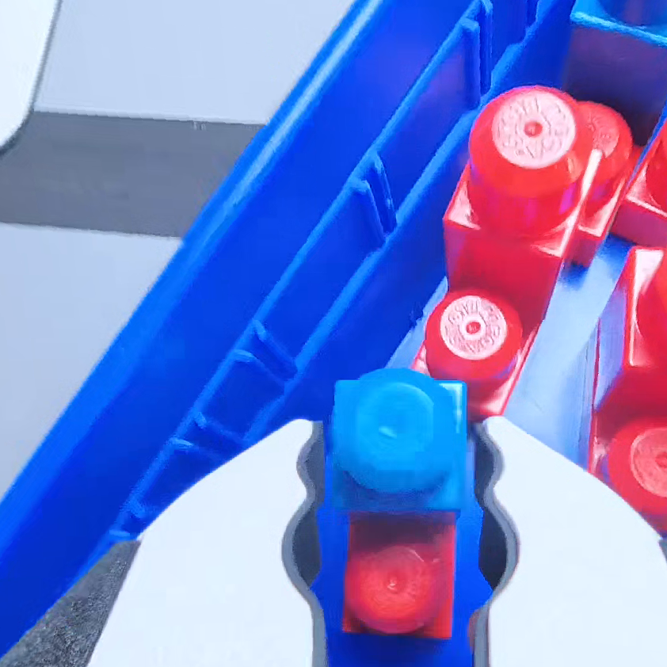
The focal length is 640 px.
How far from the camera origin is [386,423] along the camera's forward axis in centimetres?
12.8

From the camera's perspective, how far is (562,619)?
72 mm

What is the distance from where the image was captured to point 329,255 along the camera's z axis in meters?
0.16

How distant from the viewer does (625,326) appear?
0.485 feet

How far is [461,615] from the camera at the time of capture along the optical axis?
178 mm

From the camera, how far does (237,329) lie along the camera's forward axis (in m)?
0.14

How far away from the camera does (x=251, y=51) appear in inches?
10.76

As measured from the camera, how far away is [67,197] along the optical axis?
0.27 metres

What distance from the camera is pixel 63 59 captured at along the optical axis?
0.29 m
